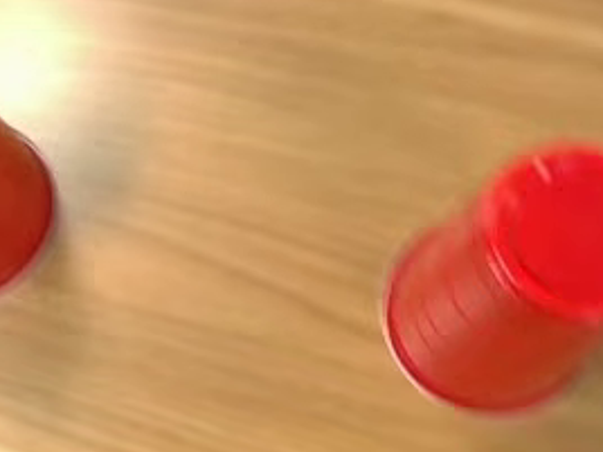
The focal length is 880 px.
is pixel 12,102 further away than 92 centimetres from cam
No.
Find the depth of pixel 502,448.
38.7 centimetres.
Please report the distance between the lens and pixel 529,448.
38.8 centimetres.
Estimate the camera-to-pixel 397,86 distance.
44.3 centimetres.
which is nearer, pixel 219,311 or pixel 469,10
Pixel 219,311.
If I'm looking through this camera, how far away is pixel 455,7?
46.0 centimetres.
